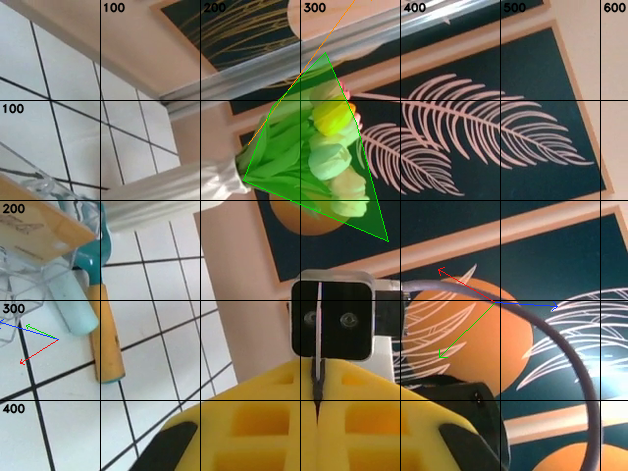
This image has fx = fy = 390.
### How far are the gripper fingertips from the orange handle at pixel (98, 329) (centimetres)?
37.4 cm

